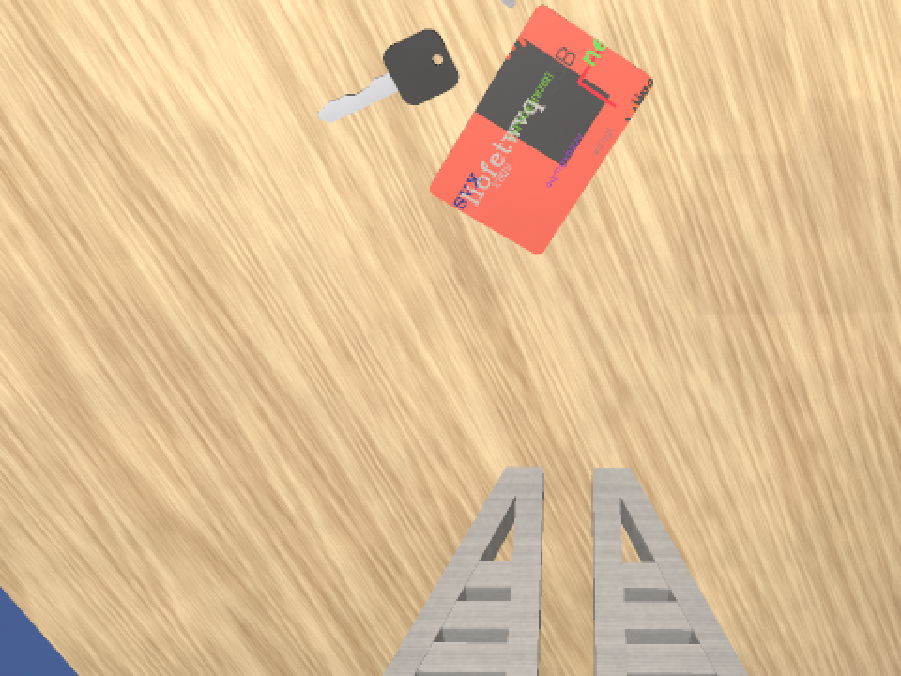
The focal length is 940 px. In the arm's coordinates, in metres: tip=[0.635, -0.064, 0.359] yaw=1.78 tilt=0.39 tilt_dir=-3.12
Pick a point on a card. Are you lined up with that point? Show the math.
Card: at (541, 130)
Where the gripper would land: (519, 107)
Error right in the image ≈ 0.008 m
Error up in the image ≈ -0.009 m
Image right, in the arm's axes = (cos(yaw), sin(yaw)) = (cos(1.78), sin(1.78)) = (-0.208, 0.978)
Image up, in the arm's axes = (-sin(yaw), cos(yaw)) = (-0.978, -0.208)
Move = error right * image right + error up * image up = 0.008 * (-0.208, 0.978) + (-0.009) * (-0.978, -0.208) = (0.007, 0.010) m
Target = tip + move = (0.635, -0.064) + (0.007, 0.010) = (0.642, -0.054) m
Distance to move = sqrt(0.007^2 + 0.010^2) = 0.012 m
Lined up (within 0.02 m)? 0.012 < 0.02, so yes
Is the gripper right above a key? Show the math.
Key: at (402, 76)
Where the gripper would land: (519, 107)
Error right in the image ≈ -0.044 m
Error up in the image ≈ 0.012 m
Image right, in the arm's axes = (cos(yaw), sin(yaw)) = (cos(1.78), sin(1.78)) = (-0.208, 0.978)
Image up, in the arm's axes = (-sin(yaw), cos(yaw)) = (-0.978, -0.208)
Move = error right * image right + error up * image up = -0.044 * (-0.208, 0.978) + 0.012 * (-0.978, -0.208) = (-0.003, -0.046) m
Target = tip + move = (0.635, -0.064) + (-0.003, -0.046) = (0.632, -0.110) m
Distance to move = sqrt((-0.003)^2 + (-0.046)^2) = 0.046 m
Lined up (within 0.02 m)? 0.046 >= 0.02, so no
